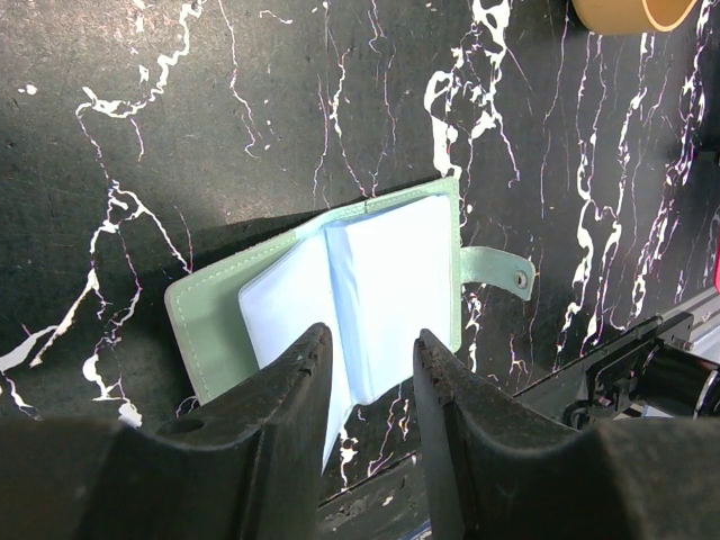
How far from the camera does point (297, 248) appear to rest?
0.20 m

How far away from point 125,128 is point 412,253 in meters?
0.13

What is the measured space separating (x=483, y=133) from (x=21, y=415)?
0.770ft

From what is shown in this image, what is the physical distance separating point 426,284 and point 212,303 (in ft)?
0.35

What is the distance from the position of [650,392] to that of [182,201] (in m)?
0.45

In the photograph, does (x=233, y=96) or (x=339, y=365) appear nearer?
(x=233, y=96)

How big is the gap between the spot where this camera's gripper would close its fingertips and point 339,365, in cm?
8.3

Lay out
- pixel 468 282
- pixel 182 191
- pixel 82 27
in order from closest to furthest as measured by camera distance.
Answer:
pixel 82 27, pixel 182 191, pixel 468 282

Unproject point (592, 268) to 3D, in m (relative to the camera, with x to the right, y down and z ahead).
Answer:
(0.178, -0.001, 0.365)

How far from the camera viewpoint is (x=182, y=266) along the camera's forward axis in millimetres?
183

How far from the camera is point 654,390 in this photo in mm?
441

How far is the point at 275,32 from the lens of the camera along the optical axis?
18.0 centimetres

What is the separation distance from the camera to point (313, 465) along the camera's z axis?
0.11 metres

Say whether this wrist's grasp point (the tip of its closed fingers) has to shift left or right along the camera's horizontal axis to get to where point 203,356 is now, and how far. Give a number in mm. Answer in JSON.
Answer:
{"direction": "left", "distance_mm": 65}

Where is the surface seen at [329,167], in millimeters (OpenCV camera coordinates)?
(-13, -44, 208)

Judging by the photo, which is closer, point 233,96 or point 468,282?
point 233,96

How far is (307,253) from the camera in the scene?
20.2 centimetres

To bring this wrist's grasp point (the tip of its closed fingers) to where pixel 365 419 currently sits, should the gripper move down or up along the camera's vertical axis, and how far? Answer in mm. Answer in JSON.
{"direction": "down", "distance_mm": 61}

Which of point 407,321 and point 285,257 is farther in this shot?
point 407,321

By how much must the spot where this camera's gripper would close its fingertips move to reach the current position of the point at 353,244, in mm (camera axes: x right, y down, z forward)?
(-6, -30, 59)

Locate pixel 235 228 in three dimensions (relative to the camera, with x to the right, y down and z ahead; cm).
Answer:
(-4.8, -1.6, 19.1)

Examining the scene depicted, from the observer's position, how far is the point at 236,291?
0.19 m

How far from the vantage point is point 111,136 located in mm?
158

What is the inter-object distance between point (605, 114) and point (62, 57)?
1.021ft

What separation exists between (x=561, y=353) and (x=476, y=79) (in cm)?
22.8

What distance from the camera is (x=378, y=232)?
215 mm

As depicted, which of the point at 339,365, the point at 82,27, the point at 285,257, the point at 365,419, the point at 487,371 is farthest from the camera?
the point at 487,371
